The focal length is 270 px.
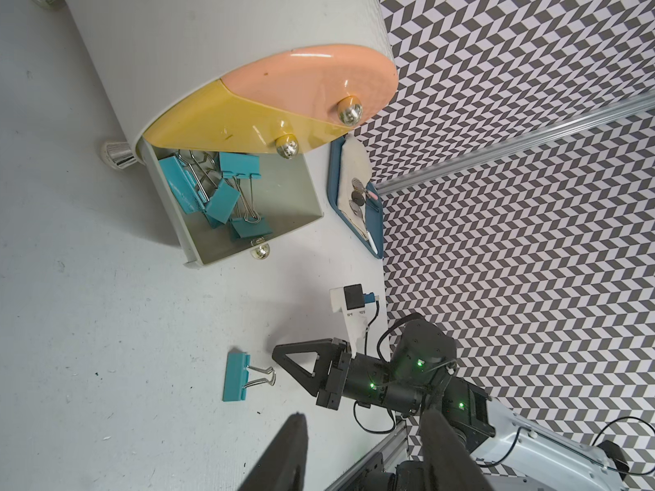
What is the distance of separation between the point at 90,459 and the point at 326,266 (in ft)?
1.410

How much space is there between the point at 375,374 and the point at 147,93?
0.340m

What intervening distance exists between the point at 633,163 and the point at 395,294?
703mm

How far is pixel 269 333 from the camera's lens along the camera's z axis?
413mm

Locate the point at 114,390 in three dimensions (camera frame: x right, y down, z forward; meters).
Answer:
(-0.184, 0.119, 0.246)

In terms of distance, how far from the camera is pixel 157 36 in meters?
0.180

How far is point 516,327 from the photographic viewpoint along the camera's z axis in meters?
0.713

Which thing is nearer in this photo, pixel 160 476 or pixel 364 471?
pixel 160 476

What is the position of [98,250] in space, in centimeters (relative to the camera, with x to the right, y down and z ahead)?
(-20.2, 0.5, 25.8)

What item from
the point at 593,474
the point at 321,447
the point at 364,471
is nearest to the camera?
the point at 593,474

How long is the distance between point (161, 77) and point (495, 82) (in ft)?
2.311

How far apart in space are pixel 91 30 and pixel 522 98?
2.677 ft

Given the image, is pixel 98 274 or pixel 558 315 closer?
pixel 98 274

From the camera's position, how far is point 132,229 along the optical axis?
28.6cm

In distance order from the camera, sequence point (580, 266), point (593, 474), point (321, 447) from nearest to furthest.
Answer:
point (593, 474)
point (321, 447)
point (580, 266)

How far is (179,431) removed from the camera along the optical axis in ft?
0.925

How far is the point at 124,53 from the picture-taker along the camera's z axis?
19.6 cm

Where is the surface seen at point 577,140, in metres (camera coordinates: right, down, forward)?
(0.697, -0.274, 0.730)

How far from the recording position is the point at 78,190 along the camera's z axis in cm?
25.7

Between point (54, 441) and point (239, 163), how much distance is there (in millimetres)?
294

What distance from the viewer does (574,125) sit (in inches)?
28.51

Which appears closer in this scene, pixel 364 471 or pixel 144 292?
pixel 144 292

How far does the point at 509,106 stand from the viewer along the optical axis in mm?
688
